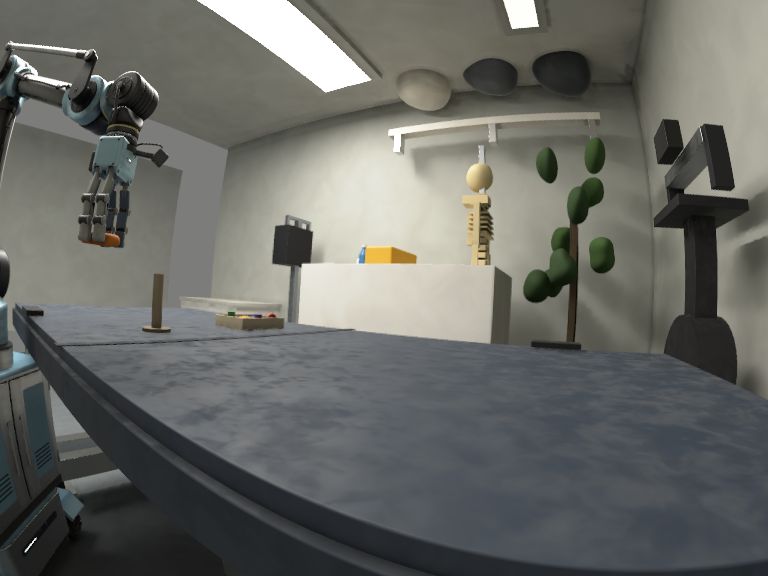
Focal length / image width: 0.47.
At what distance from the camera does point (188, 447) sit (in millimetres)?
206

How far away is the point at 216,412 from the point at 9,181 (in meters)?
6.075

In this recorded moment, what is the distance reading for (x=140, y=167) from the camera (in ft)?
16.642

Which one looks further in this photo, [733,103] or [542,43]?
[542,43]

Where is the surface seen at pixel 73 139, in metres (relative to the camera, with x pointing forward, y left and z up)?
(3.846, 4.851, 2.320)

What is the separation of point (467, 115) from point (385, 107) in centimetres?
97.0

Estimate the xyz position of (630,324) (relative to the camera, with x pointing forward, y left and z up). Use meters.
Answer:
(2.530, -2.056, -0.304)

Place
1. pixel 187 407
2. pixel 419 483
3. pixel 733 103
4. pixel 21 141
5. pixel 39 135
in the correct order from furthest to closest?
1. pixel 39 135
2. pixel 21 141
3. pixel 733 103
4. pixel 187 407
5. pixel 419 483

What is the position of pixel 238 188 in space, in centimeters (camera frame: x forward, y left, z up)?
(472.9, 206.5, 141.2)

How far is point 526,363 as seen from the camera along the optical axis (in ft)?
2.014

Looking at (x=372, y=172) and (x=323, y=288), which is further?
(x=372, y=172)

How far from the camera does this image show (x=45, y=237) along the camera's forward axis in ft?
12.023

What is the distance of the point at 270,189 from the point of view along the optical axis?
14.495ft

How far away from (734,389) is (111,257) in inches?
262.93

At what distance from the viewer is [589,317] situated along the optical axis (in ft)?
8.863

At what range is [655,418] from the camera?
0.267m

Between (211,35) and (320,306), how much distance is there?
2549mm

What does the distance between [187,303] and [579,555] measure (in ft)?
15.298

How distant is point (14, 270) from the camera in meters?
3.225

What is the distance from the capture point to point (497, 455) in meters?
0.221

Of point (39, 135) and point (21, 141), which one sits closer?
point (21, 141)

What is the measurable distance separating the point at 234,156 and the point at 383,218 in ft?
9.261

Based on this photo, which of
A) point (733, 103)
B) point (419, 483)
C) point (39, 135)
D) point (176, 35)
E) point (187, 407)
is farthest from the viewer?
point (39, 135)
